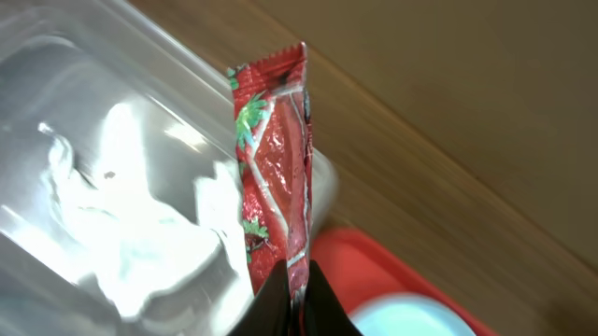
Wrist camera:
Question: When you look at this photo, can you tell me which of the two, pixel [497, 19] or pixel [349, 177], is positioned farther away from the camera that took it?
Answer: Pixel [349, 177], by depth.

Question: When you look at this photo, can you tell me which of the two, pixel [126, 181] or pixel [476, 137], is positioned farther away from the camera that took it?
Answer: Pixel [476, 137], by depth.

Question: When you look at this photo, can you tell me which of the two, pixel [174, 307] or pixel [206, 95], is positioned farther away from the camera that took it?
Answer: Pixel [206, 95], by depth.

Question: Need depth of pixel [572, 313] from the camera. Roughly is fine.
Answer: 35 centimeters, roughly.

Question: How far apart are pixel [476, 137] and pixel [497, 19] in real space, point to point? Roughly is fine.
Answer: Straight line: 13 centimeters.

